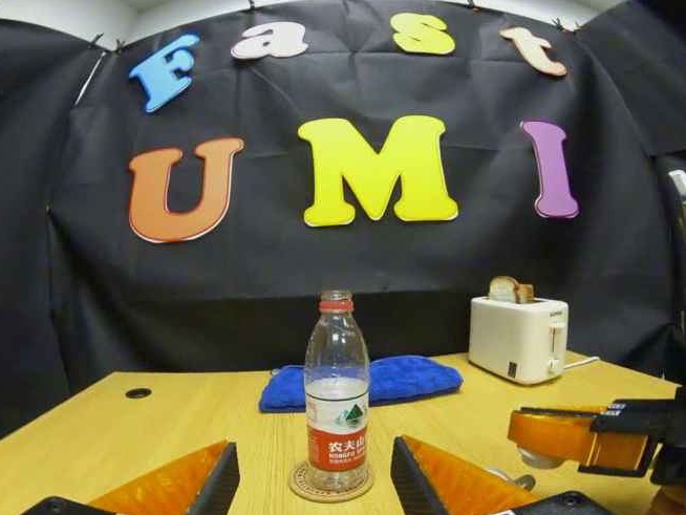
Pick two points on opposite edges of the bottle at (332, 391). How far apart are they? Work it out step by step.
Physical span ~ 5.4 cm
Edge pixels: (305, 391), (368, 391)
Apparent span = 368 - 305 = 63 px
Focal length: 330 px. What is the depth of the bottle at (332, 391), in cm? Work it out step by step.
Depth = focal length * physical span / apparent span = 330 * 5.4 / 63 = 28.3 cm
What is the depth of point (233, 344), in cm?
70.3
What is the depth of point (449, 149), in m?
0.664
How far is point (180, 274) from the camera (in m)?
0.675
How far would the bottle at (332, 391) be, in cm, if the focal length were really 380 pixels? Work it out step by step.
Depth = focal length * physical span / apparent span = 380 * 5.4 / 63 = 32.6 cm
